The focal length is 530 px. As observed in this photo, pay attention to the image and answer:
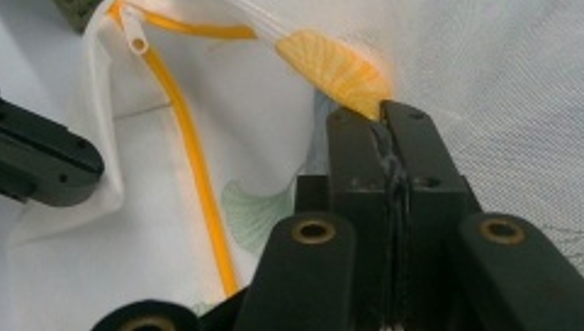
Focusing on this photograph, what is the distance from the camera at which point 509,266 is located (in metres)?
0.065

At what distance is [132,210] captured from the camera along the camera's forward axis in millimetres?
253

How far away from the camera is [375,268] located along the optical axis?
82 mm

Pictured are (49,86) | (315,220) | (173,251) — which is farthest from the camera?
(49,86)

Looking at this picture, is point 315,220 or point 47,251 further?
point 47,251

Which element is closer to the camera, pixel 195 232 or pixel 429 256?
pixel 429 256

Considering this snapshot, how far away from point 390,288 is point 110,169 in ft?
0.545

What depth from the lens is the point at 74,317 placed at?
0.776ft

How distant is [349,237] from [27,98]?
27.4 centimetres

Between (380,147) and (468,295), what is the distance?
0.033m

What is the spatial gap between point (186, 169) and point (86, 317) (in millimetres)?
75

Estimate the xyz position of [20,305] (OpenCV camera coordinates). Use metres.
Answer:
(-0.116, 0.060, 0.243)

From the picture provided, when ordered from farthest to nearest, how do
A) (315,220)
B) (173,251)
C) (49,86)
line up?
(49,86) > (173,251) > (315,220)

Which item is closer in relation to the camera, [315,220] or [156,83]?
[315,220]

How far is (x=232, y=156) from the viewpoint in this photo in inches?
10.03

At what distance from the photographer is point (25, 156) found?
7.71 inches

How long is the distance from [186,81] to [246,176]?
2.35 inches

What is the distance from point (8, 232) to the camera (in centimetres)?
25.9

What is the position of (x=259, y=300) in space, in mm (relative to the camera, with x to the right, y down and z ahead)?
(-4, 15, 61)

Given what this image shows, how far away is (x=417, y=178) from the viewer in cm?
8.2

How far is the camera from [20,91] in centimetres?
29.9

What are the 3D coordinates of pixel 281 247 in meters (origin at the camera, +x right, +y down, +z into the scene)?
(-0.001, 0.010, 0.070)

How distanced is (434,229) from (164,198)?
19.1 centimetres
